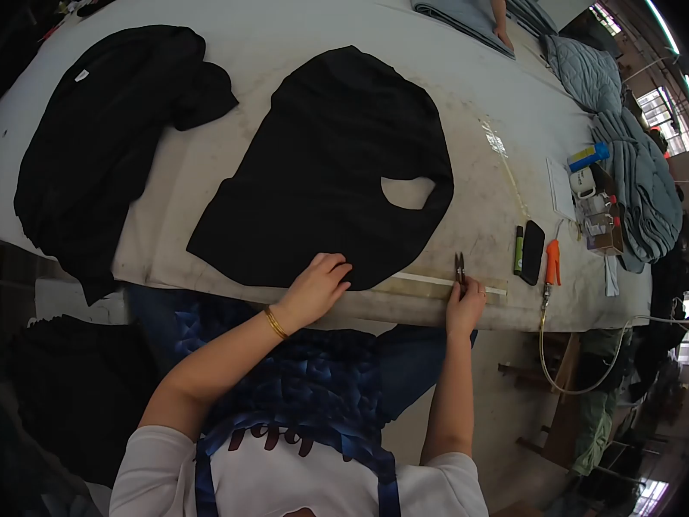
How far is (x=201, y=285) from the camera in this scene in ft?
1.357

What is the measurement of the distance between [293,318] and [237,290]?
13.0 centimetres

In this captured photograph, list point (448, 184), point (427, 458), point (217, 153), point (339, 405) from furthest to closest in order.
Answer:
point (448, 184) → point (217, 153) → point (339, 405) → point (427, 458)

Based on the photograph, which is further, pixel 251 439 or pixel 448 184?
pixel 448 184

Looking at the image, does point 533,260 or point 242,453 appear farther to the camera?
point 533,260

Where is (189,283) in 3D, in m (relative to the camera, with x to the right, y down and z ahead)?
(-0.272, 0.043, 0.407)

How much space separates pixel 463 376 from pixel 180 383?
43.3 cm

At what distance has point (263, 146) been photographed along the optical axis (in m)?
0.464

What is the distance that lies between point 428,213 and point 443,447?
1.421 feet

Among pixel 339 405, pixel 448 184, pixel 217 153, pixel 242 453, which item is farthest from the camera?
pixel 448 184

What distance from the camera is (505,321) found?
21.32 inches

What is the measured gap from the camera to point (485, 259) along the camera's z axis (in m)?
0.544

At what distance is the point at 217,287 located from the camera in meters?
0.421

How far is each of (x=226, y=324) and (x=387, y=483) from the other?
42.2 cm

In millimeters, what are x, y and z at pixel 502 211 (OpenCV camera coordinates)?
(399, -121, 577)

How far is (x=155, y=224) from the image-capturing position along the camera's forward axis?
396 mm

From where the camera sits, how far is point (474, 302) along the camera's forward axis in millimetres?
446

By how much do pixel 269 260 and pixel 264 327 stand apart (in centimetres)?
14.5

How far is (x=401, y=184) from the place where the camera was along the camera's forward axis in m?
0.518

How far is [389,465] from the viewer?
0.680 feet

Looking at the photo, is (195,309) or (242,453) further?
(195,309)

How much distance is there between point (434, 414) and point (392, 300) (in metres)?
0.226

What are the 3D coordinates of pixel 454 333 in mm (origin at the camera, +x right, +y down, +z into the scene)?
(196, 133, 430)
